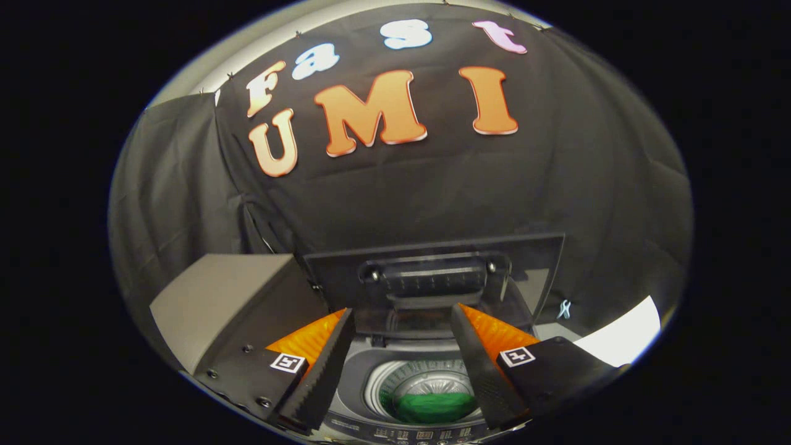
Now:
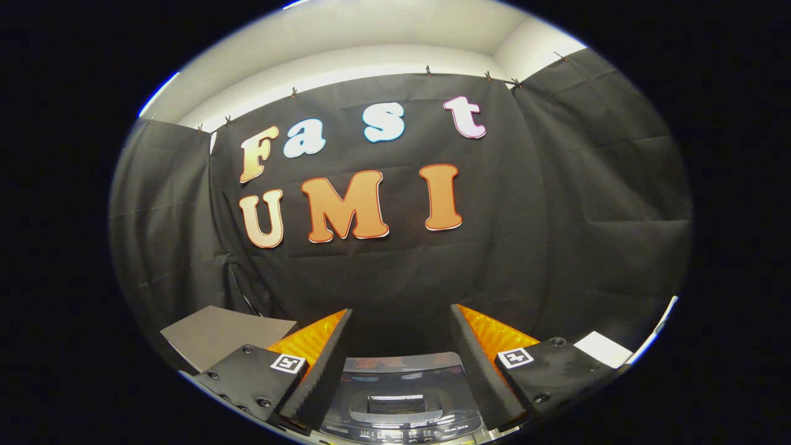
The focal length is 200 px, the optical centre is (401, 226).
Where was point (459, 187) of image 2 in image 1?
[509, 92]
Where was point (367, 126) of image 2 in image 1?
[387, 38]
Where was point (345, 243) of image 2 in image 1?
[371, 152]
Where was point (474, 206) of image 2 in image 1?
[530, 113]
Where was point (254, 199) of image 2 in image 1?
[264, 127]
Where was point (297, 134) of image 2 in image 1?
[306, 59]
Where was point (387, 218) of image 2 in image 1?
[423, 117]
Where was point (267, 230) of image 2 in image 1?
[279, 154]
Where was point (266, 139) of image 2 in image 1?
[272, 73]
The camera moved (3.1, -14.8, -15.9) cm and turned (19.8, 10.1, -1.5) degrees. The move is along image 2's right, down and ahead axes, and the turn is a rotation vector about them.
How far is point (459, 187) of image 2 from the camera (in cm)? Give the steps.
In image 1: (509, 92)
Lens distortion: too large to triangulate
Depth ≈ 80.1 cm
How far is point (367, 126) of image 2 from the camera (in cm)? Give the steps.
In image 1: (387, 38)
Lens distortion: too large to triangulate
Depth ≈ 78.6 cm
